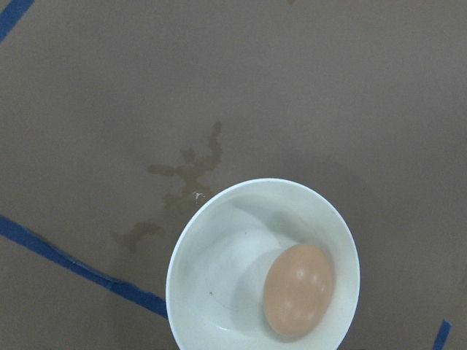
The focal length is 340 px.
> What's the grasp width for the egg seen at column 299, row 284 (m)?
I'd put it at 0.042 m.
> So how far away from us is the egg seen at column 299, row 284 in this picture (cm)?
Around 21.4 cm.
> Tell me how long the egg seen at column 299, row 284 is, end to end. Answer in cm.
6.0 cm or so.
